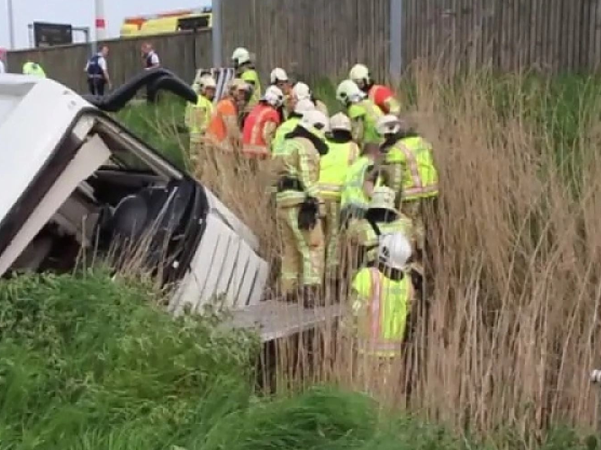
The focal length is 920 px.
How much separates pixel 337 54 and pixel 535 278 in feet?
29.1

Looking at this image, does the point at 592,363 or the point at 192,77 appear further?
the point at 192,77

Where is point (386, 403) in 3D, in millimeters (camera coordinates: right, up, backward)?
(305, -629, -3279)

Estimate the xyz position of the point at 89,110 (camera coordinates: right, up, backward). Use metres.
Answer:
(-0.87, 0.48, -3.80)

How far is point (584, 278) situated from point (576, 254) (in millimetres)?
241

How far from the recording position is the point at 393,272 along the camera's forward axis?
4.02 m

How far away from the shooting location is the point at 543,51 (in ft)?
32.3

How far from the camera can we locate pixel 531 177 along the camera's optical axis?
4974 millimetres

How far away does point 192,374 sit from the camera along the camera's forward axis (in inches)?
125

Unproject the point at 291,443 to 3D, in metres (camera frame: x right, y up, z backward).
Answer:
(-0.03, -0.68, -2.88)

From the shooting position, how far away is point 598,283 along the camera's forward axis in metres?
3.86

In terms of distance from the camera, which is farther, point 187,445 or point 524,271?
point 524,271

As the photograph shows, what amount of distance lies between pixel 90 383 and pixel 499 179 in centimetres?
289

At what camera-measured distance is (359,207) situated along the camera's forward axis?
15.7 feet

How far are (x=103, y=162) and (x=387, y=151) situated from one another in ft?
6.48

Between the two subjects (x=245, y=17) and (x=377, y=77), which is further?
(x=245, y=17)

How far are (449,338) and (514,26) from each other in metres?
7.13

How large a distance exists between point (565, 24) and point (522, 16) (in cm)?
56

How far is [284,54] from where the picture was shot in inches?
511

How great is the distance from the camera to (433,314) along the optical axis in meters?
3.92

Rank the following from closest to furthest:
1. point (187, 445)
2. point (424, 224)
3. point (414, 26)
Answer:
point (187, 445), point (424, 224), point (414, 26)

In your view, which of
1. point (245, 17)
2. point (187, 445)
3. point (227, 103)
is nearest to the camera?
point (187, 445)

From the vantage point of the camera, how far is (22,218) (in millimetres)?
3540
